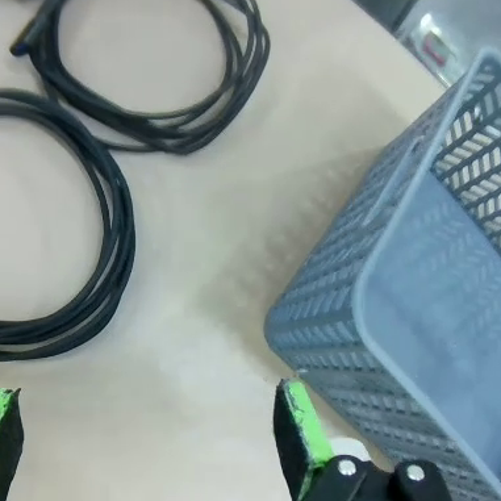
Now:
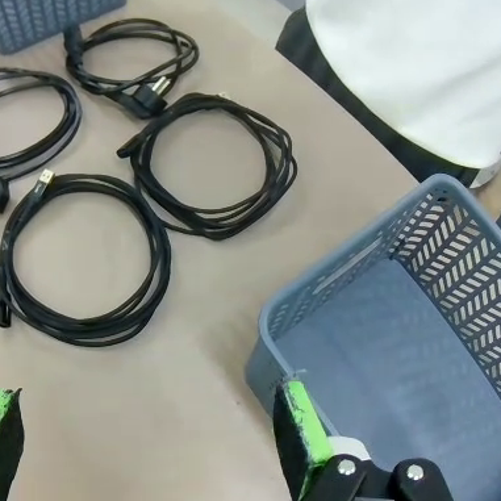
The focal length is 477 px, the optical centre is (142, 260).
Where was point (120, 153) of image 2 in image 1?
[14, 50]
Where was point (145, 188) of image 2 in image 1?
[62, 95]
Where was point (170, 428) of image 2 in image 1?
[190, 435]
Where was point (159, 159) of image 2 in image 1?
[73, 49]
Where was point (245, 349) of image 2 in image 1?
[260, 302]
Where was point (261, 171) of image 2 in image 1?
[217, 49]
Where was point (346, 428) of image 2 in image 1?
[393, 369]
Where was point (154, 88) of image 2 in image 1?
out of view
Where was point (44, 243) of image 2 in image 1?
out of view
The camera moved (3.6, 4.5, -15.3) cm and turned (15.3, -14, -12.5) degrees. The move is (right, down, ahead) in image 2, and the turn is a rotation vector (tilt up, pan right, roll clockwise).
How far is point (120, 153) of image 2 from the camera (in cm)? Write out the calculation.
Same point in image 1: (14, 50)
Lens distortion: too large to triangulate
Estimated depth ≈ 46.7 cm
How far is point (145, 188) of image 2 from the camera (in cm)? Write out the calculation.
Same point in image 1: (62, 95)
Lens distortion: too large to triangulate
Estimated depth ≈ 46.9 cm
